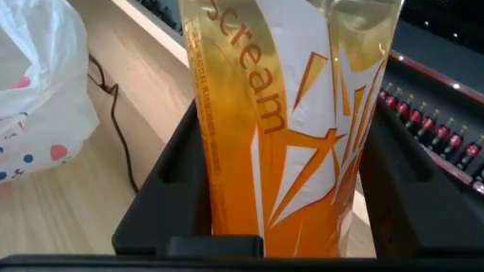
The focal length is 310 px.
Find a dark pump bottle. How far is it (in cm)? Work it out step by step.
Location: (457, 138)
Edges: (445, 158), (464, 126)
Size in pixels = √((464 - 445)² + (158 - 126)²) = 37 px
Physical size ≈ 18.6 cm
Depth = focal length · physical size / size in pixels = 310 · 18.6 / 37 = 155.8 cm
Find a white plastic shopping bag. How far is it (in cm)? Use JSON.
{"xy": [28, 116], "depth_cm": 24.5}
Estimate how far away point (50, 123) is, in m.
0.273
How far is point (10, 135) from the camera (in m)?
0.240
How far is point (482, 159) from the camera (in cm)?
148.6
